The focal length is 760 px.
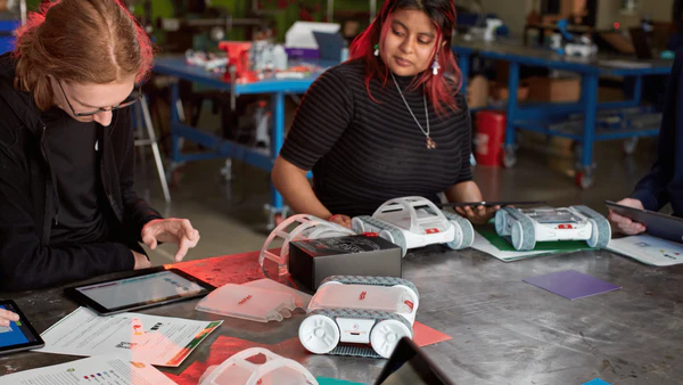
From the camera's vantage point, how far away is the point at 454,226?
1851 millimetres

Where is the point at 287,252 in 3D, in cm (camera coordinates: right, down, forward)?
(-12, 13, 169)

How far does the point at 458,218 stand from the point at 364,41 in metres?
0.74

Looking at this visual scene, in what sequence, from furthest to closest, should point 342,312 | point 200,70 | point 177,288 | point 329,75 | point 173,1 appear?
point 173,1 > point 200,70 > point 329,75 > point 177,288 > point 342,312

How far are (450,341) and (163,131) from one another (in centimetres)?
559

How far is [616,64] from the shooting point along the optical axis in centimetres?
527

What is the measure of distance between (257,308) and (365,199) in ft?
3.01

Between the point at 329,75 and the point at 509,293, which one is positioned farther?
the point at 329,75

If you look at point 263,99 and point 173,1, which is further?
point 173,1

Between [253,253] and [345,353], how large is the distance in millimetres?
593

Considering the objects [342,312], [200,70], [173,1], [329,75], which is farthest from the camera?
[173,1]

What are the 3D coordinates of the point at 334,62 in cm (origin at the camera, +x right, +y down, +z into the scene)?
(-5, -87, 510)

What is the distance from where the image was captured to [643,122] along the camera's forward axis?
5891 mm

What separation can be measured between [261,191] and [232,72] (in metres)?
1.27

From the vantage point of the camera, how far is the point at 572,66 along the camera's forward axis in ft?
17.4

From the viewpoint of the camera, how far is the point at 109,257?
175 cm

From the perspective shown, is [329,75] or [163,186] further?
[163,186]

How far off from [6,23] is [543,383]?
215 inches

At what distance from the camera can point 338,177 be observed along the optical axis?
7.70ft

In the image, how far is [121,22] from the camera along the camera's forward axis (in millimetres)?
1629

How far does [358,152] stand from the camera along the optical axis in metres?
2.29

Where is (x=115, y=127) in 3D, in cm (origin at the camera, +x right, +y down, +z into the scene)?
(-58, -17, 196)

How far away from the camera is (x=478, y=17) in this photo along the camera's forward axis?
790 cm
